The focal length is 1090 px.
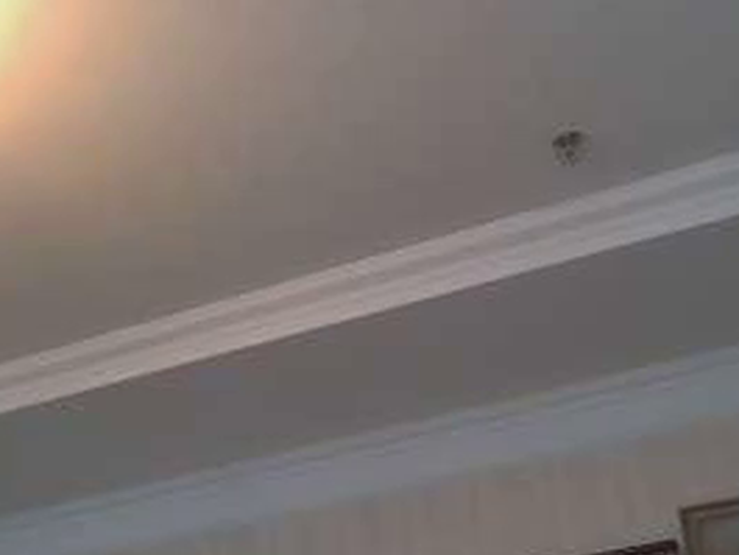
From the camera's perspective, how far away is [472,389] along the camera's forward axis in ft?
12.321

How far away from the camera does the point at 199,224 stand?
294.2cm

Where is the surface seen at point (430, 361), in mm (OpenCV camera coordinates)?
(198, 274, 3505)

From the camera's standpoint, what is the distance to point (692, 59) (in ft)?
8.189

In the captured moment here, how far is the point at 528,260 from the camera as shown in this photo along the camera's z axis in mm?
3023

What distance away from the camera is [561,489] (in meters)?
3.726

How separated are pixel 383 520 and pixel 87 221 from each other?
5.485 ft

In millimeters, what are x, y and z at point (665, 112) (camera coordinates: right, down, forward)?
(712, -392, 2660)

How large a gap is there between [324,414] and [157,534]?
0.986m

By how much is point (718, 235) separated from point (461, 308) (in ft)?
2.447

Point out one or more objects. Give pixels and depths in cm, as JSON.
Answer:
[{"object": "white ceiling", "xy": [447, 32], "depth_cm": 234.7}]

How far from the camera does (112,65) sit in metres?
2.356

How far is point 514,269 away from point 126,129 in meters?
1.112

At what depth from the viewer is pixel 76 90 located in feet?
7.940

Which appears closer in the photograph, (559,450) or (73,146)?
(73,146)

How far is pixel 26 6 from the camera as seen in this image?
219.1 cm
